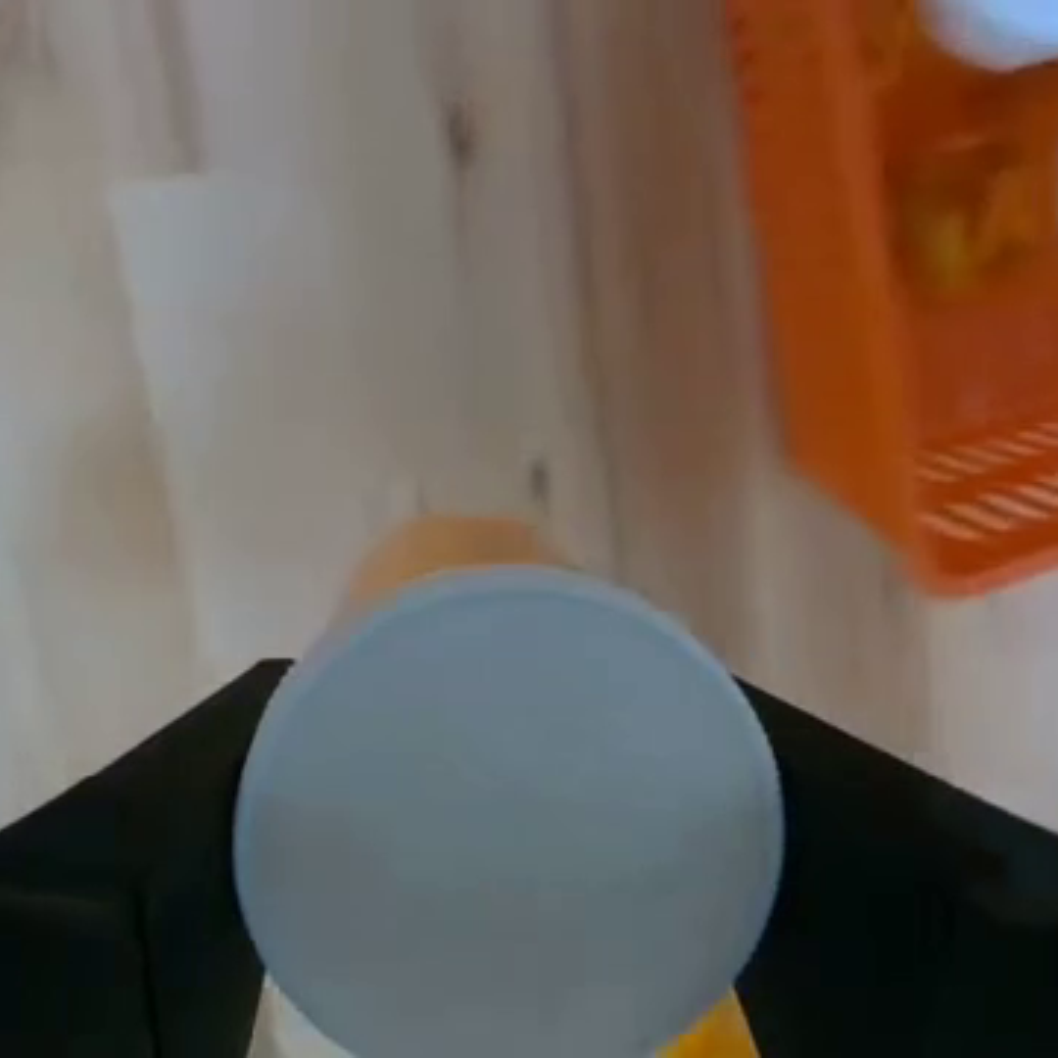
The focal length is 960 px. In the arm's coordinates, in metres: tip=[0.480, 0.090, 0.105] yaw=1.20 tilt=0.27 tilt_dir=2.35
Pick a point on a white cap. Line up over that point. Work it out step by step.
White cap: pixel (506, 809)
Spot straight below the gripper: (492, 705)
Offset right in the picture ≈ -0.006 m
Offset up in the picture ≈ 0.001 m
Picture right, in the arm's axes = (cos(yaw), sin(yaw)) = (cos(1.20), sin(1.20)) = (0.362, 0.932)
Picture up, in the arm's axes = (-sin(yaw), cos(yaw)) = (-0.932, 0.362)
Move = offset right × picture right + offset up × picture up = -0.006 × (0.362, 0.932) + 0.001 × (-0.932, 0.362) = (-0.003, -0.005) m
New position = tip + move = (0.480, 0.090) + (-0.003, -0.005) = (0.477, 0.085) m
Distance to move = √((-0.003)² + (-0.005)²) = 0.006 m
Lined up before moving (within 0.02 m)? 0.006 < 0.02, so yes
